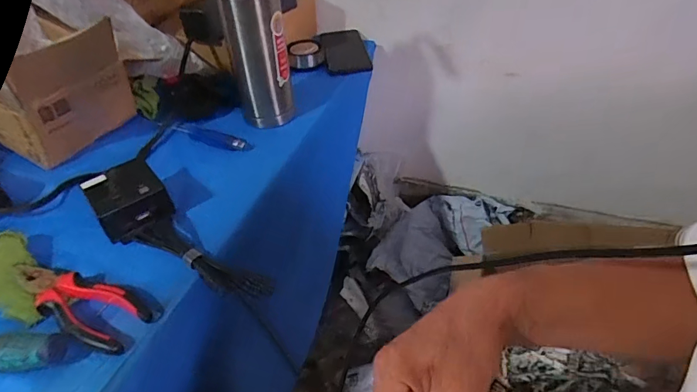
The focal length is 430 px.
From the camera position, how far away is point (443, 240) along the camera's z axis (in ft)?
3.277

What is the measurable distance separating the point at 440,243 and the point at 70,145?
0.741 metres

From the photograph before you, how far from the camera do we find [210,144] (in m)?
0.604

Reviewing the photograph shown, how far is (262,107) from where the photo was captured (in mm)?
617

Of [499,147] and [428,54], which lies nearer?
[428,54]

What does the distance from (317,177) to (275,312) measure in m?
0.232

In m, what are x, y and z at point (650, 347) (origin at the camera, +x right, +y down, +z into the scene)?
(0.217, 0.109, 0.312)

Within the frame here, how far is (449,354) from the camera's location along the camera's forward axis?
10.66 inches

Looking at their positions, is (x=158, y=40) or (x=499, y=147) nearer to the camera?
(x=158, y=40)

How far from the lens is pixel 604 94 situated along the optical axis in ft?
2.739

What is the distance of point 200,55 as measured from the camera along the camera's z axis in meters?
0.694

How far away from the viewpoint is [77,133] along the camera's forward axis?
624 mm

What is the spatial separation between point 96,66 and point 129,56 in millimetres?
131

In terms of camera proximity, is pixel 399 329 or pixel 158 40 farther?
pixel 399 329

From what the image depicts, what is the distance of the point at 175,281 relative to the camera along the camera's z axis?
1.471 ft

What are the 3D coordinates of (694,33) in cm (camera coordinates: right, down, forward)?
(58.9, -27.7, 73.7)

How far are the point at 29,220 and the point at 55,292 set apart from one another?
151 mm

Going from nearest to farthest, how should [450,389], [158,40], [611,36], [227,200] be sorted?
[450,389]
[227,200]
[158,40]
[611,36]

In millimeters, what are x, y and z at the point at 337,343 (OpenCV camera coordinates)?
(-25, 343, 1009)

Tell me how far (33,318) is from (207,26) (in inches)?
17.60

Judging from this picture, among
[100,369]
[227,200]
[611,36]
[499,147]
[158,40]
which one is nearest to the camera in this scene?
[100,369]

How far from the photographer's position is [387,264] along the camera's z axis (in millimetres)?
1006

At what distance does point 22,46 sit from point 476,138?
2.719 feet
